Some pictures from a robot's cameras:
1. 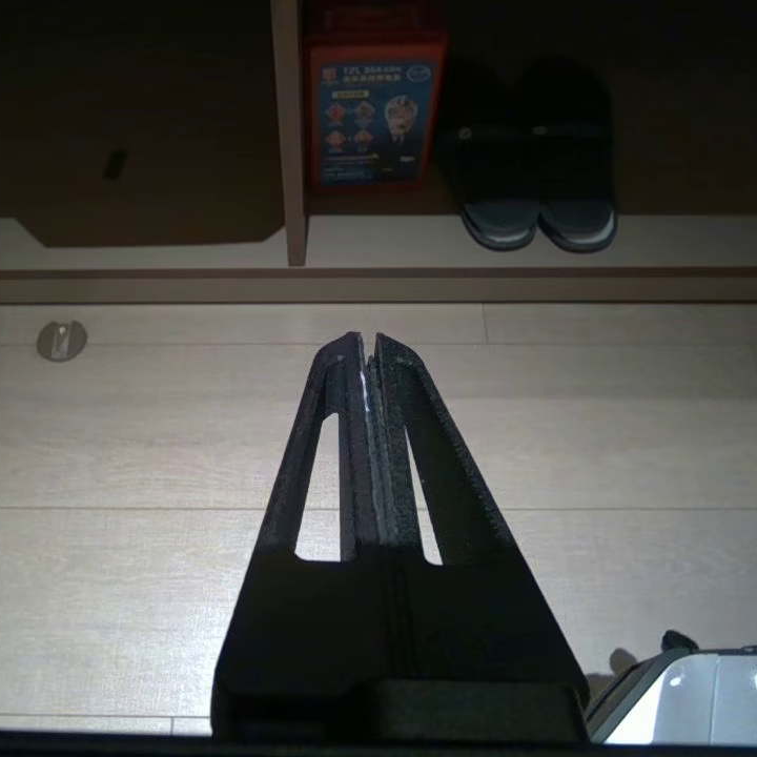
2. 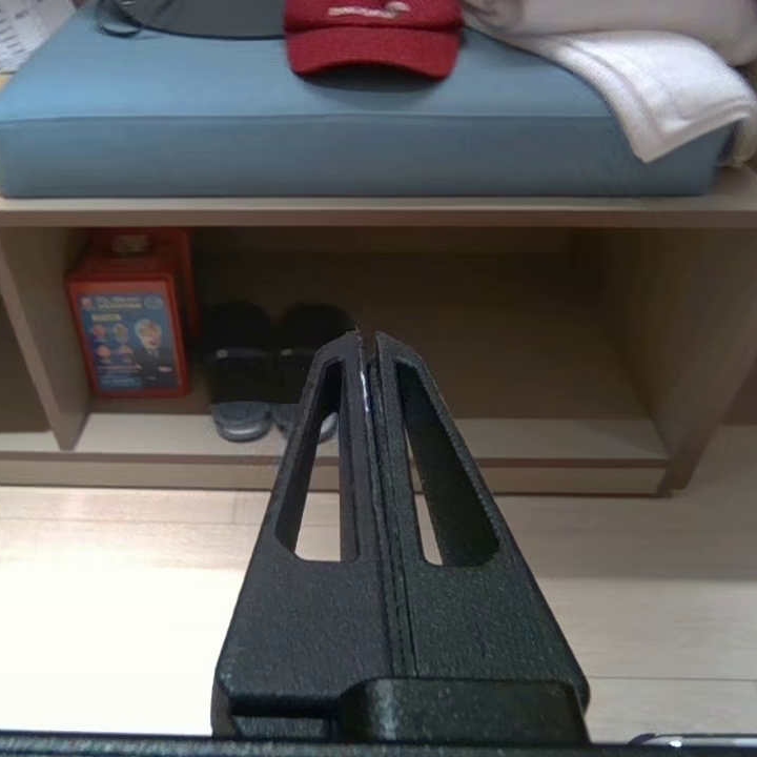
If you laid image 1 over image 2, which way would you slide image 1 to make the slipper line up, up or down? down
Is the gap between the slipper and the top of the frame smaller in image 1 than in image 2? yes
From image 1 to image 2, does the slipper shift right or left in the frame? left
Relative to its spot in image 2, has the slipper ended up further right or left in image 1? right
